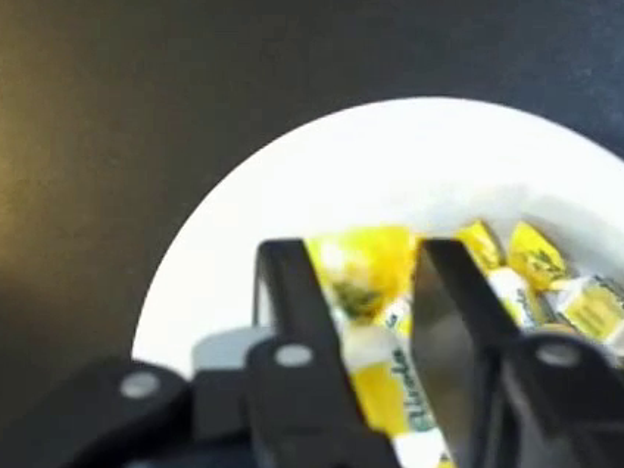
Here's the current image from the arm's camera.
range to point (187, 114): 15 inches.
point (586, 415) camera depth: 5 inches.
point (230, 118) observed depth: 15 inches.
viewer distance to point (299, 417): 4 inches.
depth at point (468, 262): 6 inches.
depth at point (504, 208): 12 inches.
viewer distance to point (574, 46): 13 inches.
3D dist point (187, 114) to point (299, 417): 11 inches.
